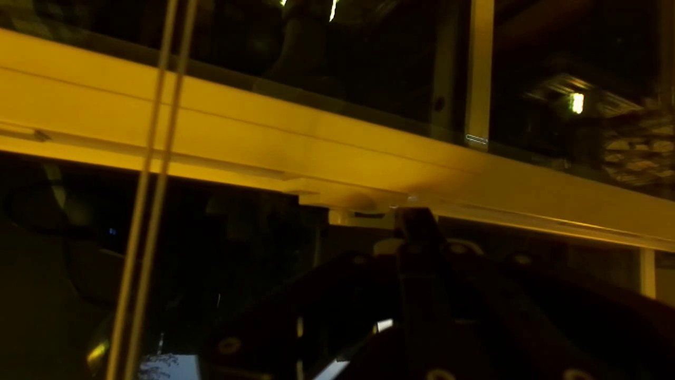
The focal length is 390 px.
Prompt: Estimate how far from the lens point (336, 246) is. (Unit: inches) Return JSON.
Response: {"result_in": 9.1}

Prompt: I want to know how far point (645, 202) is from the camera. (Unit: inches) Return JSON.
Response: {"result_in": 11.6}

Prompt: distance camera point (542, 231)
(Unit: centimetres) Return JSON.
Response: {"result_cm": 31.1}

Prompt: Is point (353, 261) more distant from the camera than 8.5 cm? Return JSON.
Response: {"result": true}

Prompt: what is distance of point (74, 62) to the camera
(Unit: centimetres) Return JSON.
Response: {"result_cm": 14.0}

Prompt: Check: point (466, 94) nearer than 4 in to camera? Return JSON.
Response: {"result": false}

